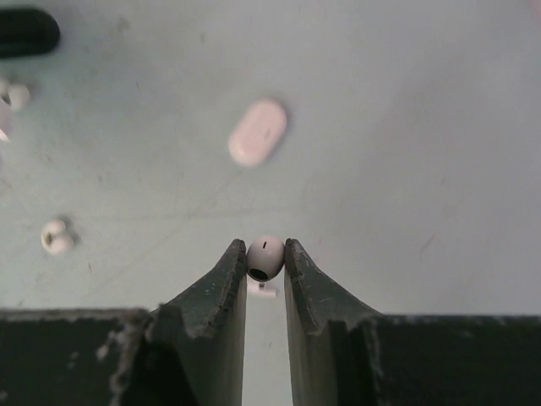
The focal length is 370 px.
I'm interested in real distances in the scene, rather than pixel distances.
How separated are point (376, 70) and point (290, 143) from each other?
132 mm

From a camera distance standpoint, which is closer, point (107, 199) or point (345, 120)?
point (107, 199)

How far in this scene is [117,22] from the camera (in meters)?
0.323

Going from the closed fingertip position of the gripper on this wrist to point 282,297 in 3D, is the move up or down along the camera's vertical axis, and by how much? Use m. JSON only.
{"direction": "down", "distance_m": 0.073}

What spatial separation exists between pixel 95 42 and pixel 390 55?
0.985ft

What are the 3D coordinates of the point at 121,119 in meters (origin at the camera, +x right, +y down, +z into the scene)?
(-0.132, -0.074, 0.319)

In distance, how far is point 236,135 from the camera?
13.00 inches

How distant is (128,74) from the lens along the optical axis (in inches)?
12.70

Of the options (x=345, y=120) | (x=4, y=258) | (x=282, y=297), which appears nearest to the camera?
(x=4, y=258)

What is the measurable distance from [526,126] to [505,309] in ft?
0.742

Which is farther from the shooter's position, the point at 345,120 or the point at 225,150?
the point at 345,120

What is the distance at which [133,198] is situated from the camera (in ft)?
1.044

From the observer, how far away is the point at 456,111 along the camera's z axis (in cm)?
42.2

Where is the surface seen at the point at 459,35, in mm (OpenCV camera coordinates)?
(224, -199, 430)

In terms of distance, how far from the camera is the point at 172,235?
0.326 metres

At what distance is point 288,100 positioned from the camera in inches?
14.34

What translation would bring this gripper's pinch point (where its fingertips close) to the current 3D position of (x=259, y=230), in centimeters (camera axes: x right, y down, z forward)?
(-0.9, 0.8, 19.9)

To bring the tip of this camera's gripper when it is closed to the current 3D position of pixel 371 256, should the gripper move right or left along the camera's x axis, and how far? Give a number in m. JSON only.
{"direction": "right", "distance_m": 0.107}

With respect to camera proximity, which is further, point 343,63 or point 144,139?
point 343,63

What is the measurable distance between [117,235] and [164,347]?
0.981 ft

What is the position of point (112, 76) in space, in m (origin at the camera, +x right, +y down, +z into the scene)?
(-0.140, -0.112, 0.319)

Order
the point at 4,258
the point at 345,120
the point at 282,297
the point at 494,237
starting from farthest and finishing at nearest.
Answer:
1. the point at 494,237
2. the point at 345,120
3. the point at 282,297
4. the point at 4,258

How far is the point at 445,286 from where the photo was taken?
1.325 feet

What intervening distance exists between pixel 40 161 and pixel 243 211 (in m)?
0.177

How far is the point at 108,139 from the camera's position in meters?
0.315

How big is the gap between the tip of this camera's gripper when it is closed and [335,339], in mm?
107

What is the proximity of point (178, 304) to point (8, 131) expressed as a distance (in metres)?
0.140
